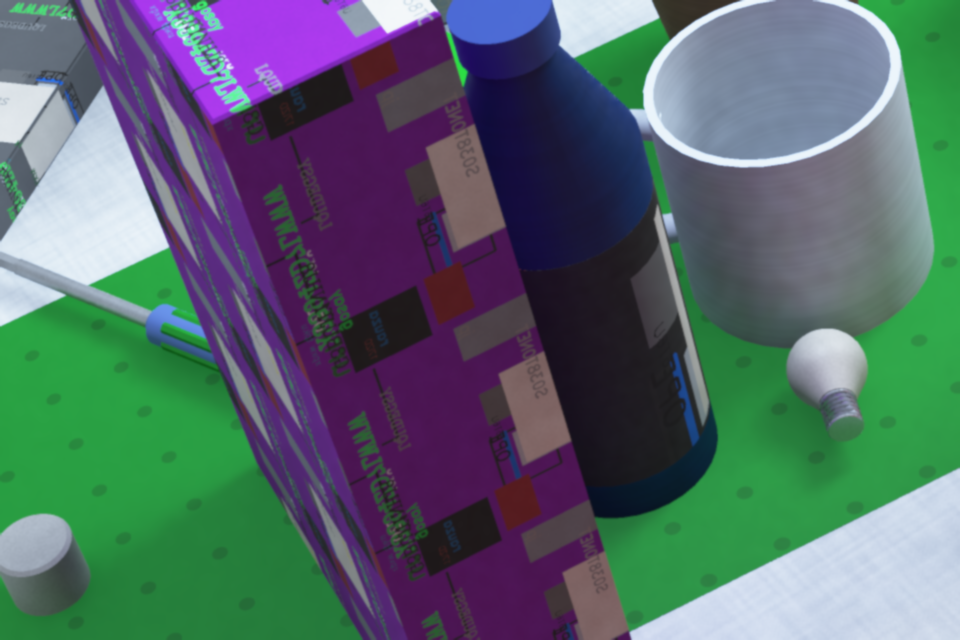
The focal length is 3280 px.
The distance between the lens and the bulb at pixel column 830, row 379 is 100.9 cm.
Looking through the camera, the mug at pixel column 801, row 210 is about 100.8 cm away.
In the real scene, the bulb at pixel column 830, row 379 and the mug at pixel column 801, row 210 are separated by 5.3 cm, point to point.
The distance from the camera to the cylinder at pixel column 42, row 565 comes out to 102.8 cm.
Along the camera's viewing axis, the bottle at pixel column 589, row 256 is 94.0 cm out.
